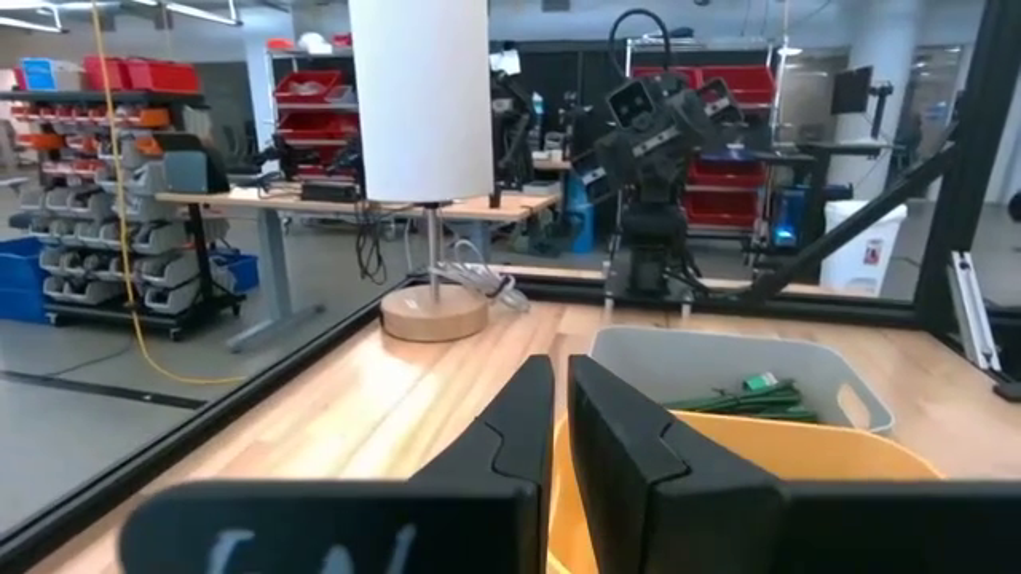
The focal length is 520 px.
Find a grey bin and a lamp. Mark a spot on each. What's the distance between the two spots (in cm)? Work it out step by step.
Grey bin: pixel (678, 364), depth ≈ 45.6 cm
Lamp: pixel (423, 78), depth ≈ 54.6 cm
Gap across the image ≈ 37.7 cm
Depth gap = 54.6 − 45.6 = 9.0 cm
Total distance = √(gap across the image² + depth gap²) = √(37.7² + 9.0²) = 38.8 cm
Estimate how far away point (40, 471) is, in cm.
168.6
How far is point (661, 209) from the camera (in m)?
0.69
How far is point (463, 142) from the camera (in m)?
0.58
